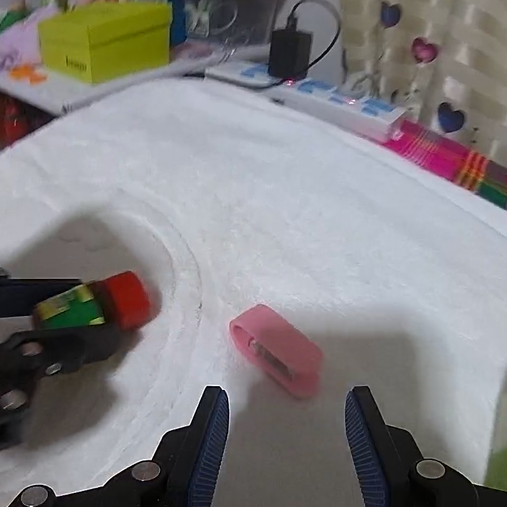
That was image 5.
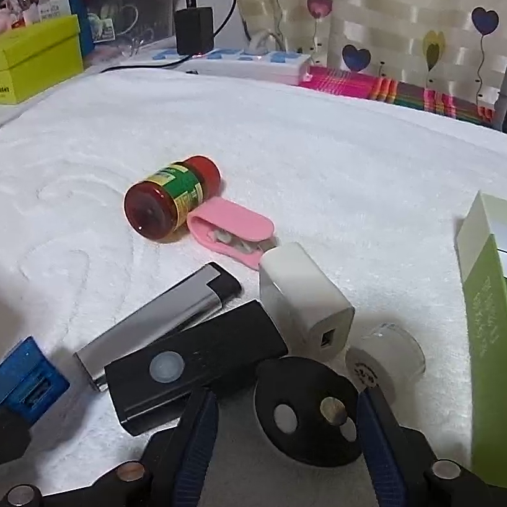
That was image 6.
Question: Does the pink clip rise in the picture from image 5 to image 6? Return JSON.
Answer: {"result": "yes"}

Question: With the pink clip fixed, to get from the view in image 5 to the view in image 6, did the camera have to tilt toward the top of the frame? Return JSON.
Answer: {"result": "no"}

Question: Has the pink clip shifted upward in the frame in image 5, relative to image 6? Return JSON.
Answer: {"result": "no"}

